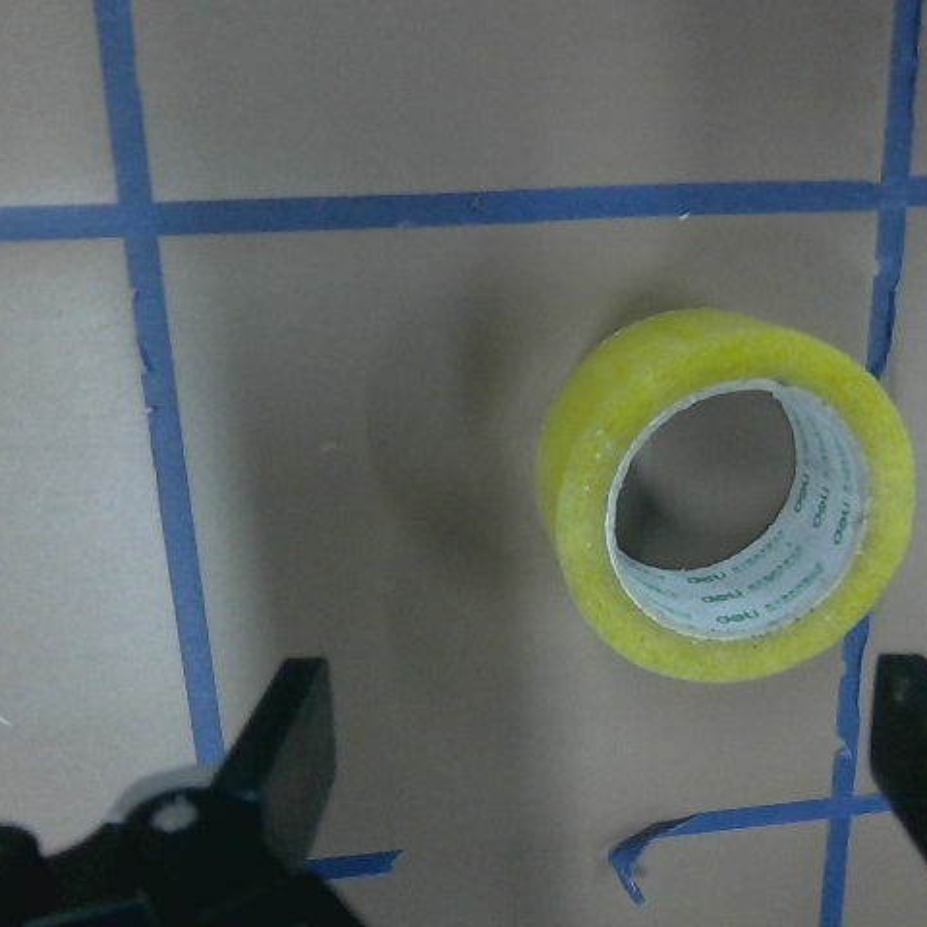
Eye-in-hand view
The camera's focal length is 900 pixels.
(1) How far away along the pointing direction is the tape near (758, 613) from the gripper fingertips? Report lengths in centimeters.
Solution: 12.7 cm
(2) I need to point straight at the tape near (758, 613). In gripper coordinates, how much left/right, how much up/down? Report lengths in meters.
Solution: Right by 0.057 m, then down by 0.037 m
